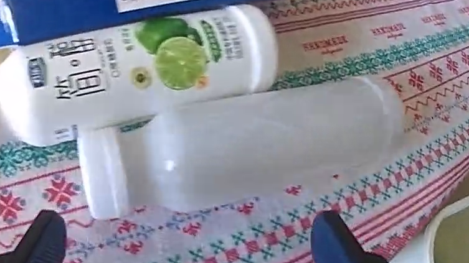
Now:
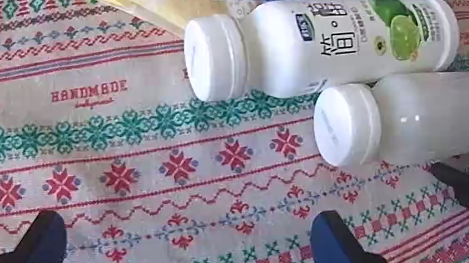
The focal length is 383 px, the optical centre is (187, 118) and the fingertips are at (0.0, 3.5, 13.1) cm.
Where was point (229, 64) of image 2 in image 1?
out of view
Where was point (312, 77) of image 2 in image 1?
[55, 124]
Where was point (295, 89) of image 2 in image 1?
[45, 138]
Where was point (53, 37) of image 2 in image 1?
out of view
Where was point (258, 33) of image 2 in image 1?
out of view
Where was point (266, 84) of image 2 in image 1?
[15, 136]
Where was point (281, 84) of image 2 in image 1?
[27, 135]
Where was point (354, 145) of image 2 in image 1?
[96, 197]
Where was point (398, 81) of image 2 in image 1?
[165, 116]
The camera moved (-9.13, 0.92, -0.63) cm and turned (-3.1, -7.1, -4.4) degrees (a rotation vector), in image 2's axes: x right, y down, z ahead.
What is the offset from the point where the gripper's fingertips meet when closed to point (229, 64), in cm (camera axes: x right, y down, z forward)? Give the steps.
In image 1: out of view, so can't triangulate
Estimated depth ≈ 15.5 cm
Right of the camera = (x − centre x) × depth / focal length = (229 − 187) × 15.5 / 383 = 1.7 cm
Down from the camera = (y − centre y) × depth / focal length = (64 − 118) × 15.5 / 383 = -2.2 cm
Offset = (right, down, depth) − fingertips = (1.7, -2.2, 15.5) − (0.0, 3.5, 13.1) = (1.7, -5.7, 2.4) cm
Between the fingers? no
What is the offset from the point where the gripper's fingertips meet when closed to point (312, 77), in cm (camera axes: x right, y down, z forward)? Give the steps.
In image 1: (55, 124)
Lens distortion: small
With the camera's turn undone = (55, 124) rotated by (3.1, 7.1, 4.4) degrees = (107, 95)
Shift in x = 107 − 312 = -205 px
Pixels from centre = 107 − 187 = -80 px
Depth = (focal length × move right − pixels from centre × move ahead) / shift = (383 × (-9.13) − (-80) × (-0.63)) / (-205) = (-3496.79 − 50.4) / (-205) = -3547.19 / (-205) = 17.3 cm
Right of the camera ≈ 5.9 cm
Down from the camera ≈ -1.9 cm
Offset = (right, down, depth) − fingertips = (5.9, -1.9, 17.3) − (0.0, 3.5, 13.1) = (5.9, -5.4, 4.2) cm
Between the fingers? no
